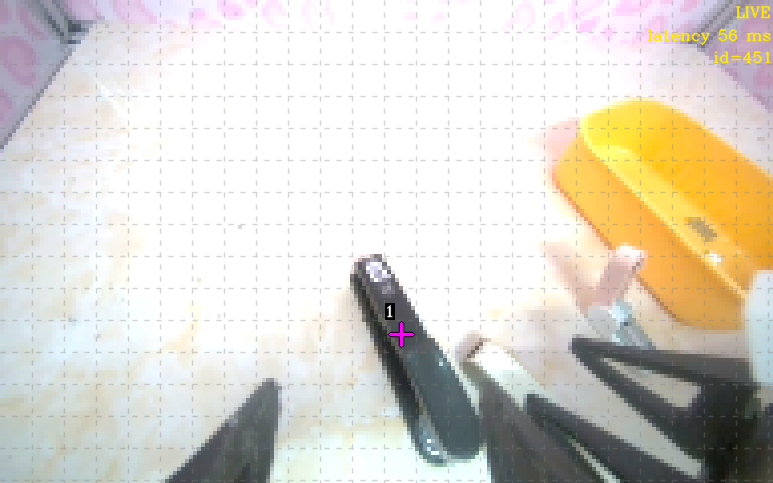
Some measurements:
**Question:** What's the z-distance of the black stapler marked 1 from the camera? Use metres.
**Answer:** I'd estimate 0.189 m.

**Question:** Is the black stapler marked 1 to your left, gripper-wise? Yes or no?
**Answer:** No

